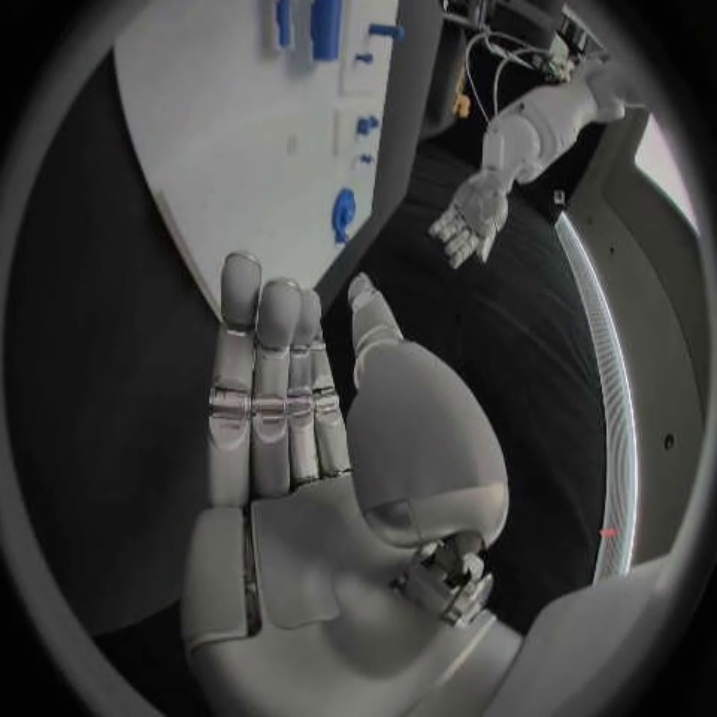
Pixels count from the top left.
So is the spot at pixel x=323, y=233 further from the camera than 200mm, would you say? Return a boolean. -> True
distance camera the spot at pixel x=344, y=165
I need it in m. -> It's about 0.249m away.
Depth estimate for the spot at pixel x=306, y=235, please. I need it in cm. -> I'd estimate 25.3cm.
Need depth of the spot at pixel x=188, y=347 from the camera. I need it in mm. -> 155mm from the camera.
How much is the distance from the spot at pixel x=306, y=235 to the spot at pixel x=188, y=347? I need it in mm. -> approx 186mm
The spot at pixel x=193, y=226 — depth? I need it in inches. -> 4.3in from the camera.
